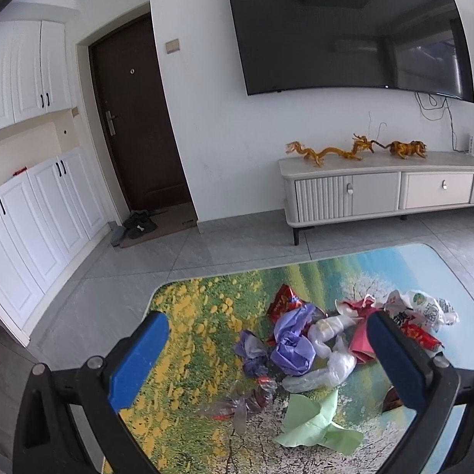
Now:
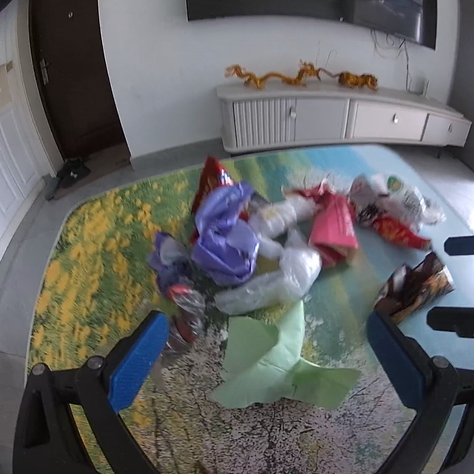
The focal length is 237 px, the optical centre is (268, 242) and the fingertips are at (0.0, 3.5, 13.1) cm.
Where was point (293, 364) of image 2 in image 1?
[326, 426]
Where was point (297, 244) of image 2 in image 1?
[340, 350]
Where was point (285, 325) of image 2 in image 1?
[325, 403]
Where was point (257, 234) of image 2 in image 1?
[315, 341]
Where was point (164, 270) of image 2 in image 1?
[249, 361]
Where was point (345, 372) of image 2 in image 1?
[360, 433]
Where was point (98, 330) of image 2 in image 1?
[191, 391]
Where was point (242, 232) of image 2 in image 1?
[305, 345]
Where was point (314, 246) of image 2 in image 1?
[352, 352]
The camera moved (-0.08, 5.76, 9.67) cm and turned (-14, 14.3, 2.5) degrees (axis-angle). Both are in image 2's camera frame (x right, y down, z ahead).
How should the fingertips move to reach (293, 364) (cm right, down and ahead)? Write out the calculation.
Match in image 1: (326, 426)
Lens distortion: too large to triangulate
Estimated depth ≈ 12.5 cm
Right of the camera ≈ 1.5 cm
Down from the camera ≈ 7.2 cm
From the fingertips = (right, down, depth) - fingertips = (1.5, 7.2, 12.5) - (0.0, 3.5, 13.1) = (1.5, 3.7, -0.6) cm
Would the fingertips close on that exact spot? no
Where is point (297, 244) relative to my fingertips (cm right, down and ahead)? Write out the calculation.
Match in image 1: (340, 350)
Lens distortion: too large to triangulate
Estimated depth ≈ 19.5 cm
Right of the camera = (x - centre x) * depth / focal length = (297 - 268) * 19.5 / 237 = 2.4 cm
Down from the camera = (y - centre y) * depth / focal length = (244 - 242) * 19.5 / 237 = 0.2 cm
From the fingertips = (right, down, depth) - fingertips = (2.4, 0.2, 19.5) - (0.0, 3.5, 13.1) = (2.4, -3.3, 6.4) cm
Would the fingertips close on that exact spot? no
